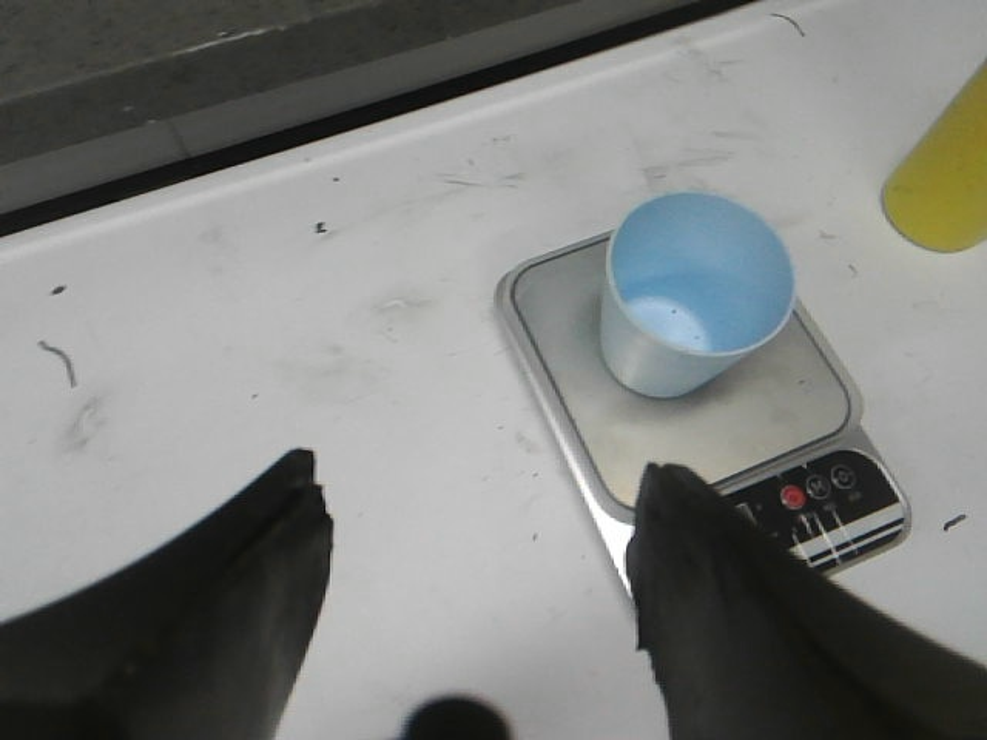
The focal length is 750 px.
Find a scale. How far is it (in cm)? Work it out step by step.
Location: (773, 432)
Endpoints: (571, 468), (830, 347)
Size in the image = √((830 − 571)² + (468 − 347)²) = 286 px
Real size ≈ 14.5 cm
Depth = focal length × real size / size in the image = 750 × 14.5 / 286 = 38.0 cm
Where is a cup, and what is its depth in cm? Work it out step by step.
Location: (700, 276)
Endpoints: (601, 341), (770, 229)
Size in the image = √((770 − 601)² + (341 − 229)²) = 203 px
Real size ≈ 8.7 cm
Depth = focal length × real size / size in the image = 750 × 8.7 / 203 = 32.1 cm
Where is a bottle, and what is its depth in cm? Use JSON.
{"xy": [933, 196], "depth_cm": 43.1}
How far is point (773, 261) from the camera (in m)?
0.31
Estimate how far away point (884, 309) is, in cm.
43.8
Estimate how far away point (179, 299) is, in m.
0.42
